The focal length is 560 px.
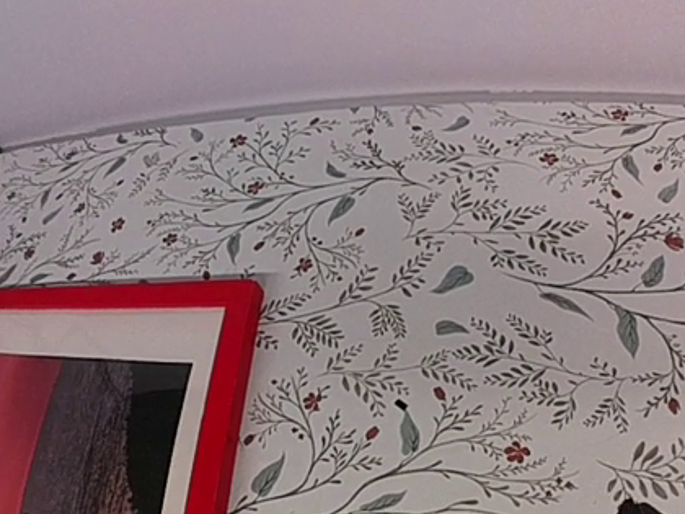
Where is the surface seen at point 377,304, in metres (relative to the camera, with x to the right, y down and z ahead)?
(0.025, 0.034, 0.399)

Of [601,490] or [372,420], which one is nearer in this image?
[601,490]

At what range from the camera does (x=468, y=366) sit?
35.4 cm

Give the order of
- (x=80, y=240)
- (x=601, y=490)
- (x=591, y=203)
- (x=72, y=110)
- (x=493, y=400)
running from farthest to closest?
1. (x=72, y=110)
2. (x=80, y=240)
3. (x=591, y=203)
4. (x=493, y=400)
5. (x=601, y=490)

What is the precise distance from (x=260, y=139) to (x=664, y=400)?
42.3 cm

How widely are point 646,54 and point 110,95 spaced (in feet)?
1.912

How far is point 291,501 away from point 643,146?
0.398m

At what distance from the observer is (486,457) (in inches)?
12.45

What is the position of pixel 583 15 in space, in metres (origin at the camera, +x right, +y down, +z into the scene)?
(0.210, -0.215, 0.429)

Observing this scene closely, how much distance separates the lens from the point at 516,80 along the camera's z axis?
50.2 centimetres

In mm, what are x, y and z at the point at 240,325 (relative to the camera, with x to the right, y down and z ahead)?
(-74, 49, 397)

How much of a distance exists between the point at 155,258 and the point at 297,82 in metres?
0.228

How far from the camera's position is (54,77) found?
0.590m

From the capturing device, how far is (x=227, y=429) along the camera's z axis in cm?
35.0

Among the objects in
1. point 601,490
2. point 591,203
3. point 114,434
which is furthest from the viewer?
point 591,203

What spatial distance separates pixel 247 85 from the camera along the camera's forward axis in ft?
1.859

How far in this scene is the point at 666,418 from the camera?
29.8 cm

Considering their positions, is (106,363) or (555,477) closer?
(555,477)

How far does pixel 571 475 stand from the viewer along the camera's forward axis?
11.64 inches

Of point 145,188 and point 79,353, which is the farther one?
point 145,188

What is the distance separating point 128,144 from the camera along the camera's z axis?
59.5 centimetres

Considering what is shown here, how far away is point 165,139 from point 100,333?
243 millimetres

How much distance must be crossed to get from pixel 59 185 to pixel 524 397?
0.538 metres
